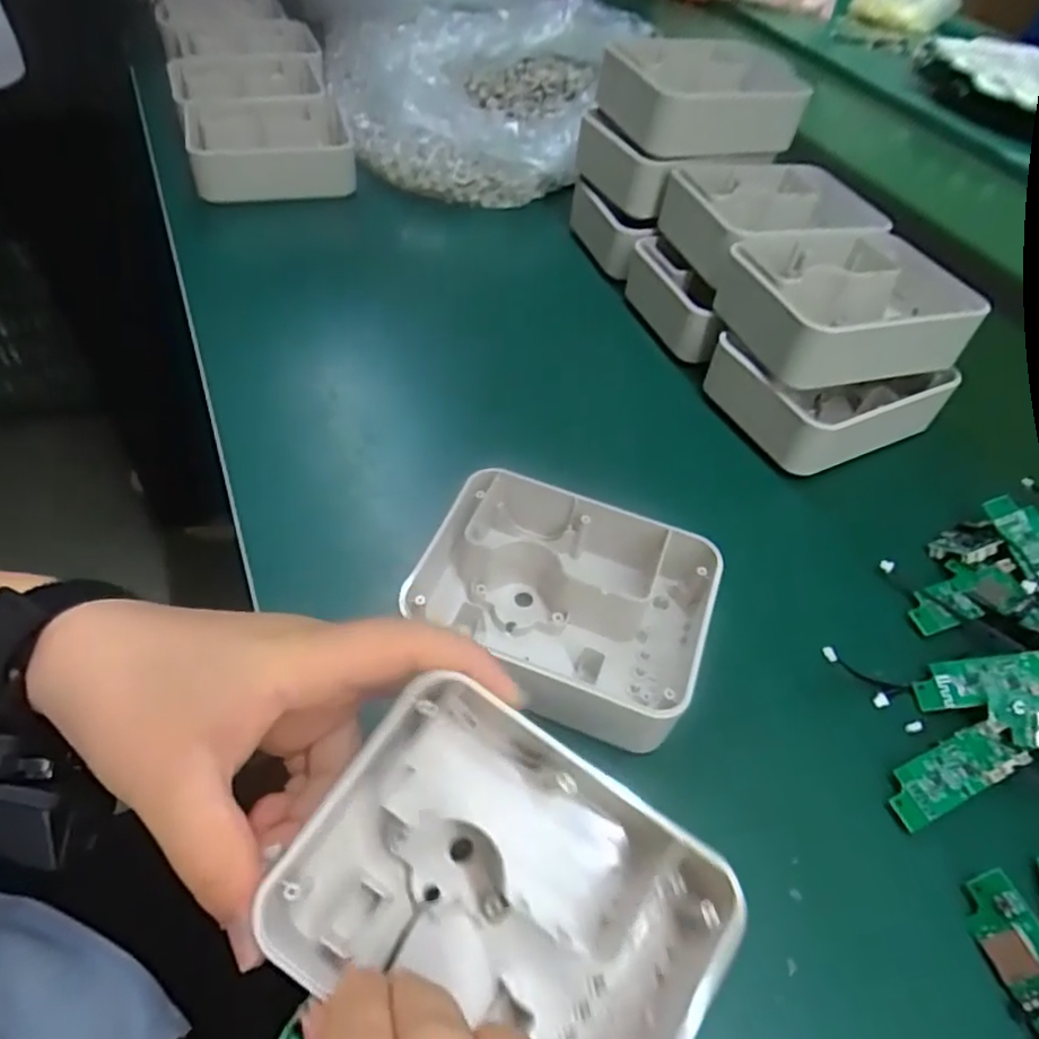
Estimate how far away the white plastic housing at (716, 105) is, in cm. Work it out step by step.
Edges: (595, 96), (811, 95)
Physical size ≈ 15.4 cm
Apparent size = √((811 - 595)² + (96 - 95)²) = 216 px
Focal length ≈ 720 px
Depth = focal length × physical size / apparent size = 720 × 15.4 / 216 = 51.3 cm
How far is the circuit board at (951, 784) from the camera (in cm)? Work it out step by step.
Edges: (902, 826), (1028, 752)
Physical size ≈ 6.3 cm
Apparent size = √((1028 - 902)² + (826 - 752)²) = 146 px
Depth = focal length × physical size / apparent size = 720 × 6.3 / 146 = 31.1 cm
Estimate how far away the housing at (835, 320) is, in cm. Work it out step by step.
Edges: (716, 313), (990, 306)
Physical size ≈ 16.4 cm
Apparent size = √((990 - 716)² + (313 - 306)²) = 274 px
Depth = focal length × physical size / apparent size = 720 × 16.4 / 274 = 43.1 cm
